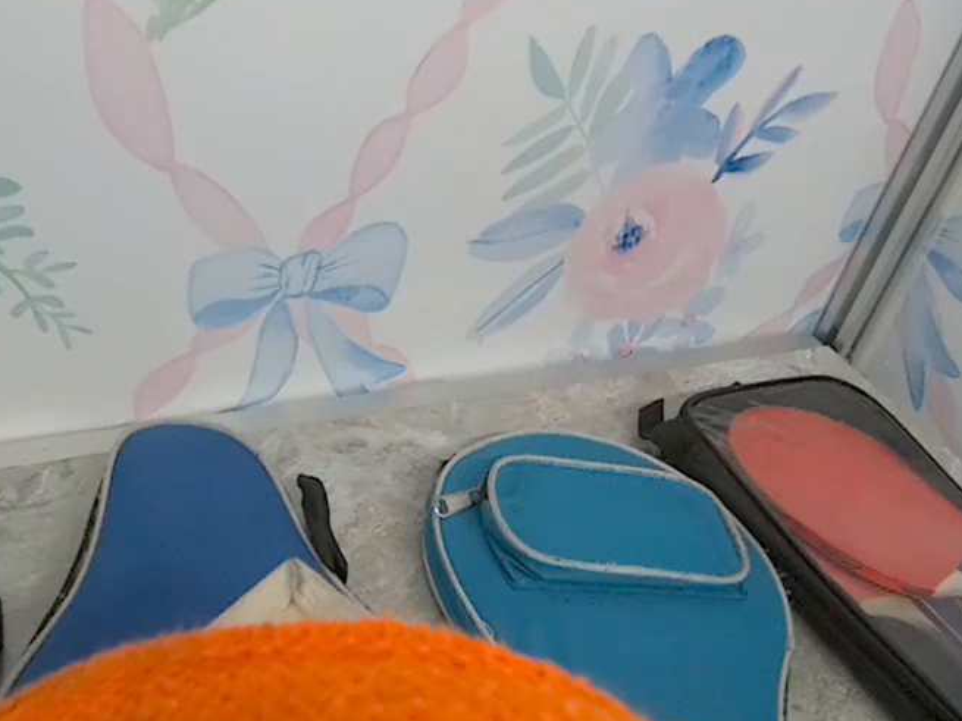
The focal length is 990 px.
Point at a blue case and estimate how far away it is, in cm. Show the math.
Position in the image: (594, 564)
Edges: (436, 484), (786, 654)
Span in pixels = √((786 - 436)² + (654 - 484)²) = 389 px
True span ≈ 19.4 cm
Depth = focal length · true span / span in pixels = 990 · 19.4 / 389 = 49.4 cm
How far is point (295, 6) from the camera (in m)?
0.50
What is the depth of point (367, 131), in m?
0.56
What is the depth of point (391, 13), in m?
0.53
